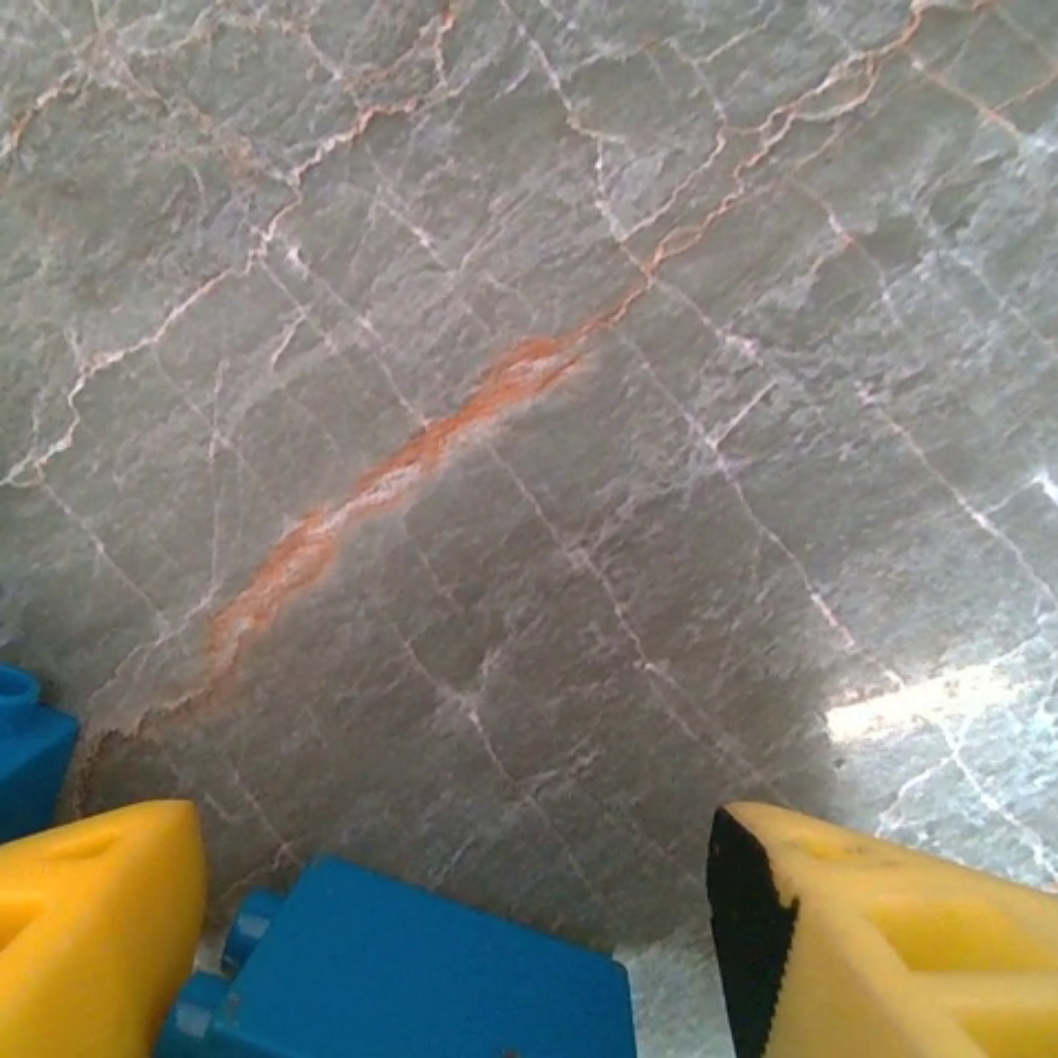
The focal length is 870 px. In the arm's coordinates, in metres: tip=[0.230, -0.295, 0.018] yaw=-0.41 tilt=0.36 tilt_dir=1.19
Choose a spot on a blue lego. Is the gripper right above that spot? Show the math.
Blue lego: pixel (419, 975)
Going straight down, the gripper lands at: (462, 825)
Gap right in the image ≈ -0.004 m
Gap up in the image ≈ -0.008 m
Image right, in the arm's axes = (cos(yaw), sin(yaw)) = (cos(-0.41), sin(-0.41)) = (0.917, -0.399)
Image up, in the arm's axes = (-sin(yaw), cos(yaw)) = (0.399, 0.917)
Move = gap right × image right + gap up × image up = -0.004 × (0.917, -0.399) + (-0.008) × (0.399, 0.917) = (-0.007, -0.006) m
Target = tip + move = (0.230, -0.295) + (-0.007, -0.006) = (0.223, -0.301) m
Length of the move = √((-0.007)² + (-0.006)²) = 0.009 m
Lined up (within 0.02 m)? 0.009 < 0.02, so yes
